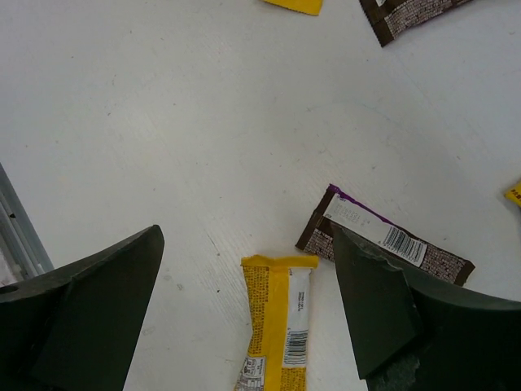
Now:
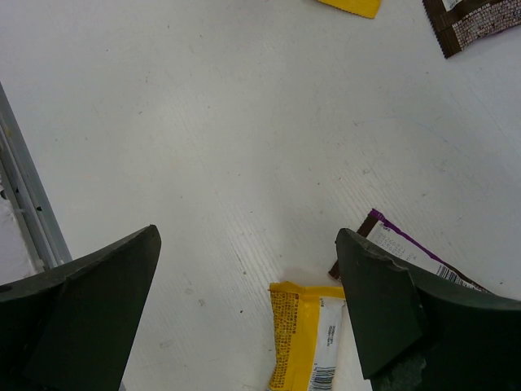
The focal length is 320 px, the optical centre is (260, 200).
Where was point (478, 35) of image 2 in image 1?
[406, 25]
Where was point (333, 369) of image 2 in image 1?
[305, 332]
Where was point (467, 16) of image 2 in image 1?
[395, 10]
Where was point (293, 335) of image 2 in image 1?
[266, 303]
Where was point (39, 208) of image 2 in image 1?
[12, 216]
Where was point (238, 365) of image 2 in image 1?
[219, 341]
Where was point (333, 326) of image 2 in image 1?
[302, 292]
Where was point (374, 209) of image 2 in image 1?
[331, 184]
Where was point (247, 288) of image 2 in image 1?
[222, 269]
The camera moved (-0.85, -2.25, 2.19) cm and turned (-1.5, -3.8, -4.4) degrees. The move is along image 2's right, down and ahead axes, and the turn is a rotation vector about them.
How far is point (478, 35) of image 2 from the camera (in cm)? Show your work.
In image 1: (406, 25)
Lens distortion: small
Corrected for the turn = (406, 25) rotated by (1.5, 3.8, 4.4) degrees = (449, 21)
Shift in x = 449 - 478 = -29 px
Pixels from centre = 449 - 260 = 189 px
Depth = (focal length * move right - pixels from centre * move ahead) / shift = (320 * (-0.85) - 189 * 2.19) / (-29) = (-272 - 413.91) / (-29) = -685.91 / (-29) = 23.7 cm
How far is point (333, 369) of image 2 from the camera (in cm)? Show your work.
In image 1: (305, 332)
Lens distortion: small
Corrected for the turn = (305, 332) rotated by (1.5, 3.8, 4.4) degrees = (316, 327)
Shift in y = 327 - 369 = -42 px
Pixels from centre = 327 - 200 = 127 px
Depth = (focal length * move down - pixels from centre * move ahead) / shift = (320 * (-2.25) - 127 * 2.19) / (-42) = (-720 - 278.13) / (-42) = -998.13 / (-42) = 23.8 cm
